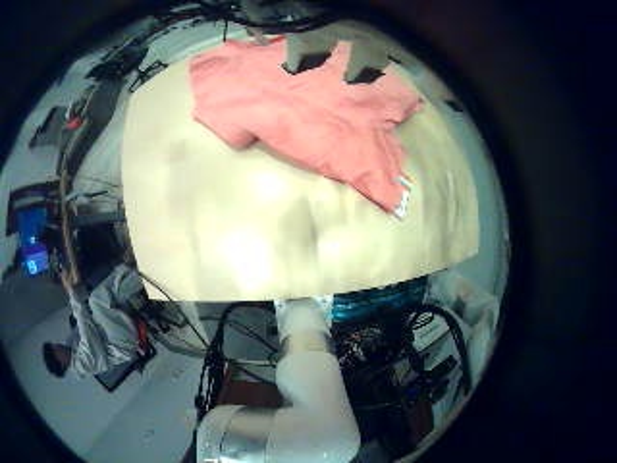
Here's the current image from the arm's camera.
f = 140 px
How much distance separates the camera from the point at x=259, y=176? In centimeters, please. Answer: 23 cm
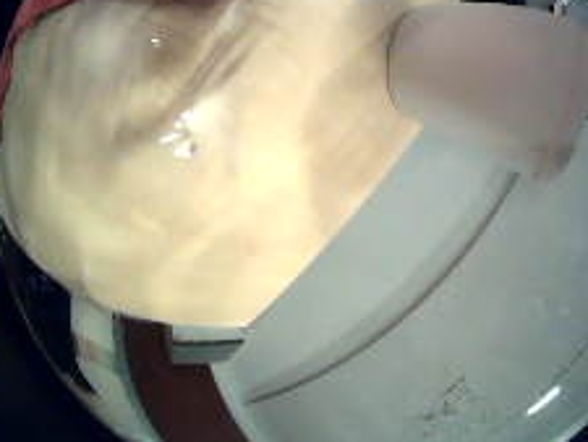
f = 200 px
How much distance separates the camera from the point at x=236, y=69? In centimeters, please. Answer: 13 cm
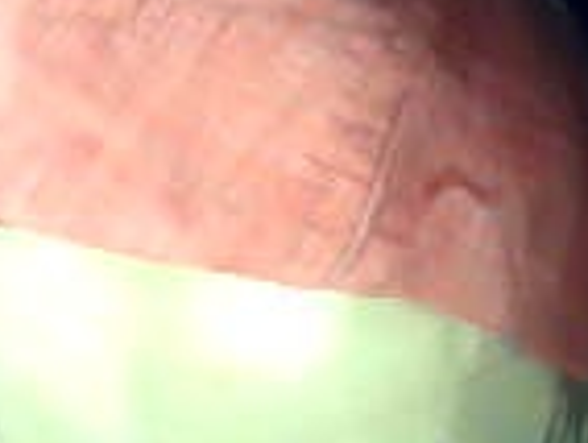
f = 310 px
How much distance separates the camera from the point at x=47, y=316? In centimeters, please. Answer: 10 cm
